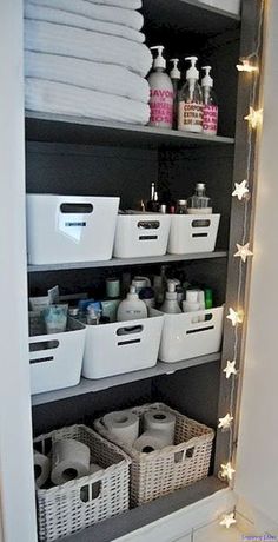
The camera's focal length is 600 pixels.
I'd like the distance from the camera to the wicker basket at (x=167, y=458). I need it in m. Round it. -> Around 1.8 m.
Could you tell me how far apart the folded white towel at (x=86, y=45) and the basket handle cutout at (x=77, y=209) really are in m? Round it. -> Around 0.4 m.
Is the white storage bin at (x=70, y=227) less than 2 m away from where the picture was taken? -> Yes.
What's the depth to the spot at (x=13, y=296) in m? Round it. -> Around 1.3 m.
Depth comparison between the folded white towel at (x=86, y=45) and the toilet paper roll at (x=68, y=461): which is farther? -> The toilet paper roll.
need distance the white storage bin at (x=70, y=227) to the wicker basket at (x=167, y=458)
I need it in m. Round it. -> Around 0.8 m.
